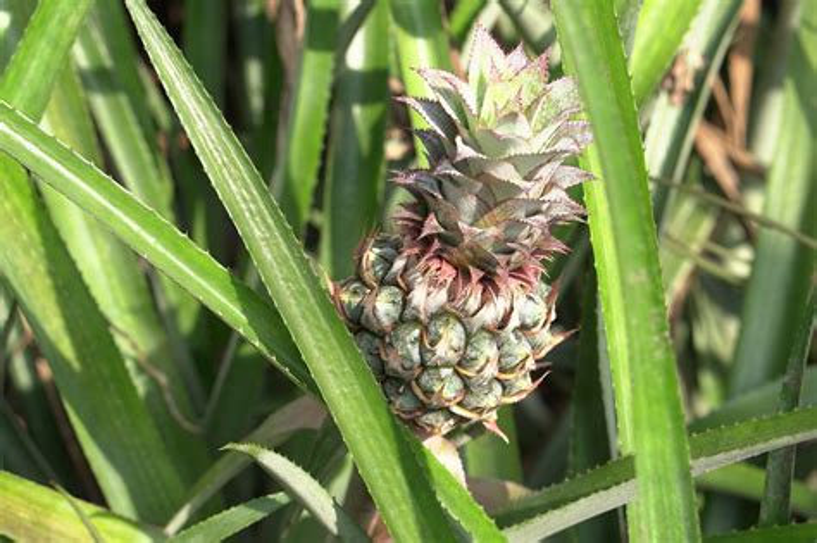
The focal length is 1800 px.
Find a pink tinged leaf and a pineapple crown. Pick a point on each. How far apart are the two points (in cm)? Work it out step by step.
Pink tinged leaf: at (483, 61), depth ≈ 81.5 cm
Pineapple crown: at (493, 166), depth ≈ 78.0 cm
Difference across the image ≈ 5.0 cm
Depth difference = 81.5 − 78.0 = 3.5 cm
Total distance = √(difference across the image² + depth difference²) = √(5.0² + 3.5²) = 6.1 cm
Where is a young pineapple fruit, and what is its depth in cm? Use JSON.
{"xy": [473, 245], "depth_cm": 79.6}
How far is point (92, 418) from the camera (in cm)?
96.8
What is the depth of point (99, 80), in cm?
110.4
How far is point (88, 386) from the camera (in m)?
0.961
